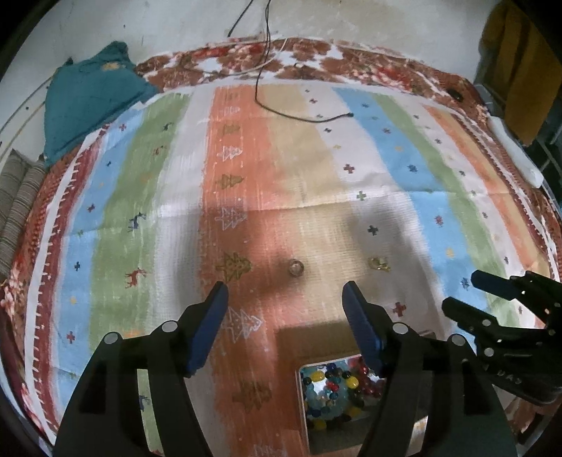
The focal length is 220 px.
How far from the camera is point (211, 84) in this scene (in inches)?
18.31

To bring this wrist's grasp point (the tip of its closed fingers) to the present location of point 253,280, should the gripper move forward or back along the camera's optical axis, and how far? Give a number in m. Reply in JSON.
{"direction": "forward", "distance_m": 0.106}

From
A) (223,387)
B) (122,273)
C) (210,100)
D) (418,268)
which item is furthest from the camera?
(210,100)

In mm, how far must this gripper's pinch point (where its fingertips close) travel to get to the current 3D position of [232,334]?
113

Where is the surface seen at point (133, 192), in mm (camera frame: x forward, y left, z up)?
(284, 245, 63)

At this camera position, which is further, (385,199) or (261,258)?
(385,199)

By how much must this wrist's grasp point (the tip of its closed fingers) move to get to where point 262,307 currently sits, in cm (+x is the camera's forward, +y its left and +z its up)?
(9.0, 2.3, -4.6)

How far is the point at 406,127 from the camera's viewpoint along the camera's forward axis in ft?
1.42

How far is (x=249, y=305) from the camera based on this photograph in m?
0.22

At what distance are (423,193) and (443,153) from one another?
21.5cm

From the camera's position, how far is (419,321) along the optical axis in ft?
0.72

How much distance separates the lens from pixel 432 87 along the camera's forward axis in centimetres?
59.7

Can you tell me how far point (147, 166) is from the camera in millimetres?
313

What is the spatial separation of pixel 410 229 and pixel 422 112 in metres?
0.50

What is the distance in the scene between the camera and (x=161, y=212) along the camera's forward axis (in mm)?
268

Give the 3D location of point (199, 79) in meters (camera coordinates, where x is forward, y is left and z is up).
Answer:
(0.490, 0.253, 0.454)

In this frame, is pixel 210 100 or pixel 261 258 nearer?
pixel 261 258

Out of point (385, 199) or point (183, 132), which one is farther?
point (183, 132)

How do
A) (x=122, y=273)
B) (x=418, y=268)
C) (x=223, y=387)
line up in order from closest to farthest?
(x=223, y=387) < (x=122, y=273) < (x=418, y=268)

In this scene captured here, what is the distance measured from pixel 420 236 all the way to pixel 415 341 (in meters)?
0.27

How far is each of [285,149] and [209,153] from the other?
0.424ft

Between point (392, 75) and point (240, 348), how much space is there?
936 millimetres

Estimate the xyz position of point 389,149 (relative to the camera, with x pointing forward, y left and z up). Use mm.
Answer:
(371, -207, 163)

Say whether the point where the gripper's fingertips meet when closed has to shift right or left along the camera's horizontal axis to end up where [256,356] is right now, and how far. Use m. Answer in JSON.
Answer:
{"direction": "left", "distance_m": 0.028}

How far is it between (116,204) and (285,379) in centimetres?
35.1

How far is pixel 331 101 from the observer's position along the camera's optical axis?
1.465 ft

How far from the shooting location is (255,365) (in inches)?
7.42
